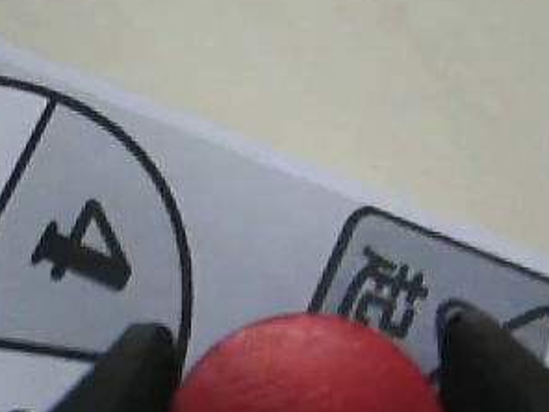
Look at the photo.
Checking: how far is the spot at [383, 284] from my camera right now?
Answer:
Maybe 0.197 m.
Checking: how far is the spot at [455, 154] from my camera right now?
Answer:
Maybe 0.201 m.
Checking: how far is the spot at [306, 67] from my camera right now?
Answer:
Maybe 0.209 m.
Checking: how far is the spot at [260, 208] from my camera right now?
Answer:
Maybe 0.203 m.
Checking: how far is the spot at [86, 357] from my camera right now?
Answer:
Maybe 0.201 m.
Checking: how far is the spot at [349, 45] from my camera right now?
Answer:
Maybe 0.209 m.
